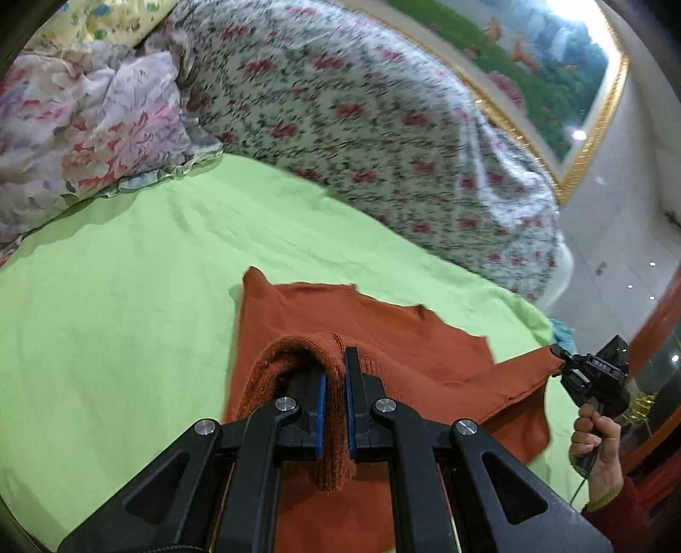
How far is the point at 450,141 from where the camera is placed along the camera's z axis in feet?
1.411

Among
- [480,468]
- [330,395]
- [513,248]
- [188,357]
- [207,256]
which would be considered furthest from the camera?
[513,248]

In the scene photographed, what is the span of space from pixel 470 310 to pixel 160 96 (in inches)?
29.52

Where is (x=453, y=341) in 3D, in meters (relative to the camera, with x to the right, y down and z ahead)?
(0.218, 0.109, 0.442)

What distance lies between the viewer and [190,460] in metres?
0.049

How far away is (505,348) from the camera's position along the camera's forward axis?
1.659 feet

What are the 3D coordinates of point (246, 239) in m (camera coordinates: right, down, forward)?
(-0.125, -0.060, 0.346)

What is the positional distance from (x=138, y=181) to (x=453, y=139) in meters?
0.558

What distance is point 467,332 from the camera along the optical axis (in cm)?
48.0

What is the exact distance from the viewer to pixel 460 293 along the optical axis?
1.924 ft

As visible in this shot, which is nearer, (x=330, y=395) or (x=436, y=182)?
(x=330, y=395)

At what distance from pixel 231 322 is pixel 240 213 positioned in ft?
0.597

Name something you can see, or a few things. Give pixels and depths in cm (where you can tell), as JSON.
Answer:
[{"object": "lime-green bed sheet", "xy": [127, 297], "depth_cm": 19.6}, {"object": "pink-flowered pillow", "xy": [85, 127]}, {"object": "gold-framed landscape painting", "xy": [531, 64]}, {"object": "rust-orange knitted garment", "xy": [383, 332], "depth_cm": 37.1}]

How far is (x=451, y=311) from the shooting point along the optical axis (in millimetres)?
499

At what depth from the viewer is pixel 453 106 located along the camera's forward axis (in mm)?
386

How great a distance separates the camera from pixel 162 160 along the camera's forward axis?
306 millimetres

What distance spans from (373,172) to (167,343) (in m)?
0.451

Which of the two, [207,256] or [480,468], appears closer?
[480,468]
